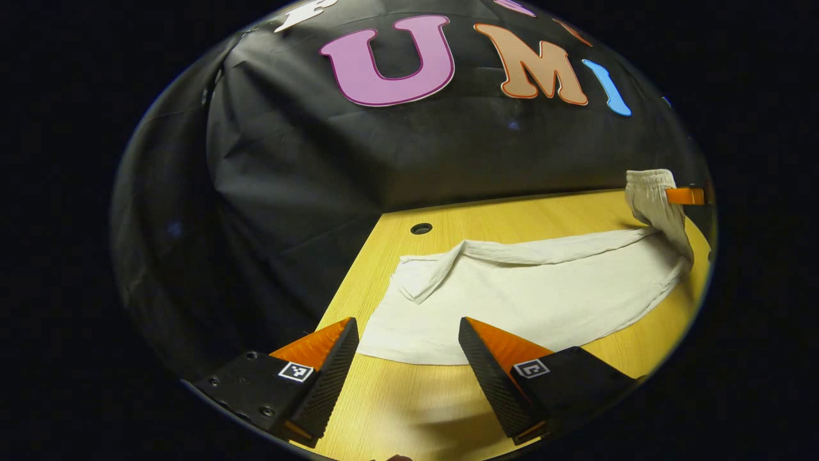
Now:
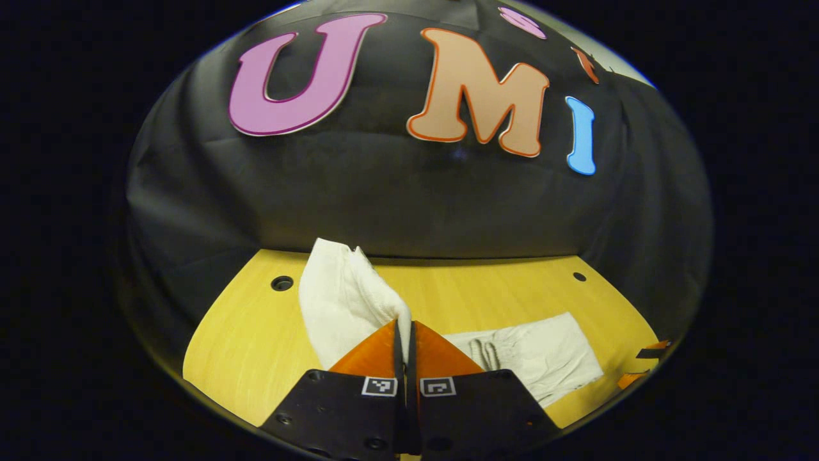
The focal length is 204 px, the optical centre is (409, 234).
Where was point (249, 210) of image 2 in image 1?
[381, 170]
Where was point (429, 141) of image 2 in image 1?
[519, 99]
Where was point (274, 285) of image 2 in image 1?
[413, 232]
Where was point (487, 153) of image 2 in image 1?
[554, 105]
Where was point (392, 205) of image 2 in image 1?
[505, 149]
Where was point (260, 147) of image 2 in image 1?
[388, 115]
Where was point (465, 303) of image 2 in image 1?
[576, 219]
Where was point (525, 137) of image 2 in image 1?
[574, 91]
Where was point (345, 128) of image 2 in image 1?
[459, 94]
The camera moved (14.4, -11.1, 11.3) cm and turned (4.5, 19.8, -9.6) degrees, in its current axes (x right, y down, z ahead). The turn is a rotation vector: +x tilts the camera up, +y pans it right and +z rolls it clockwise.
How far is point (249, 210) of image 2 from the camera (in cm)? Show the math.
Same point in image 1: (381, 170)
Lens distortion: too large to triangulate
Depth by eye ~ 35.1 cm
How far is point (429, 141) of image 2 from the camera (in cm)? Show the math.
Same point in image 1: (519, 99)
Lens distortion: too large to triangulate
Depth by eye ~ 32.4 cm
